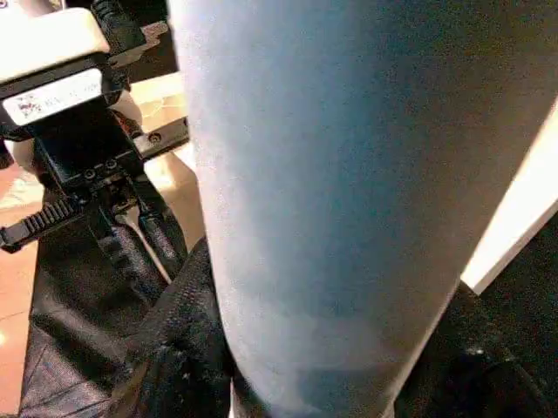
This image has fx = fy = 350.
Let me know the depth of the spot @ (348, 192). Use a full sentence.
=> From the look of it, the spot @ (348, 192) is 44 millimetres from the camera.
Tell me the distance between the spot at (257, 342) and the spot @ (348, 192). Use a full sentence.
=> The spot at (257, 342) and the spot @ (348, 192) are 41 millimetres apart.
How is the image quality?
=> Grainy and a little blurry
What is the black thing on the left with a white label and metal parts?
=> It is a black mechanical device with a ridged lever and a white label on it.
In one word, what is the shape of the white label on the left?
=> Rectangular
